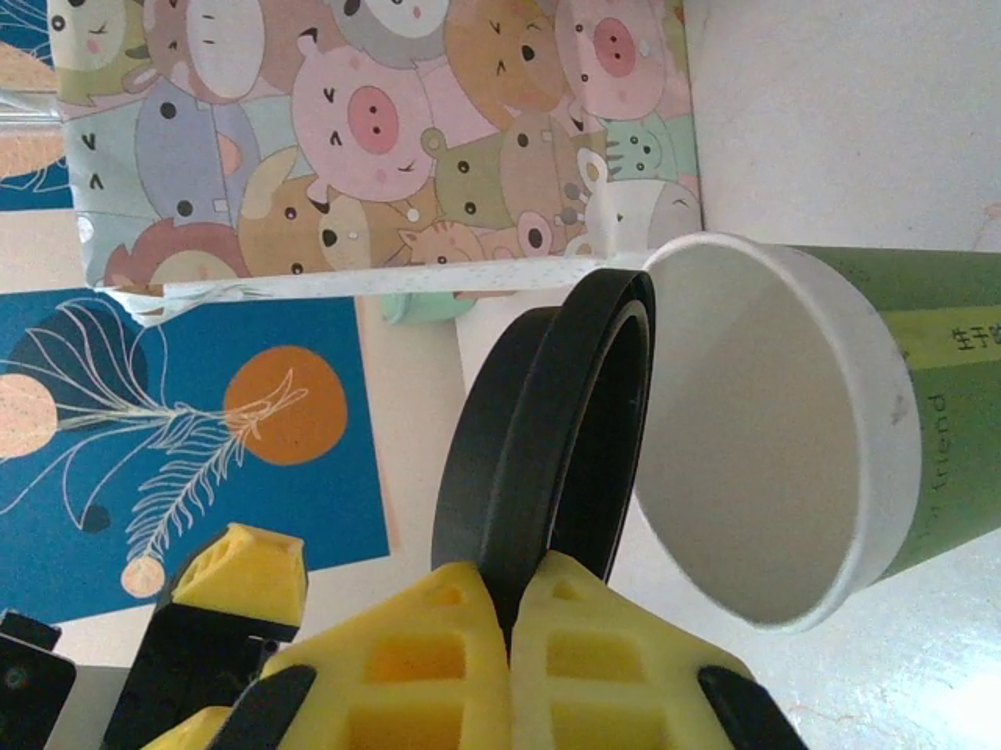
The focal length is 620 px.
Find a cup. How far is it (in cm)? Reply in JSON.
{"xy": [787, 488], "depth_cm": 14.9}
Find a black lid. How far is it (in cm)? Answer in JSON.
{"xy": [540, 467], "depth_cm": 8.5}
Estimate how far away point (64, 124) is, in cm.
21.7
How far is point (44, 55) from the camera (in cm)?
70.0
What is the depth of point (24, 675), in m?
0.236
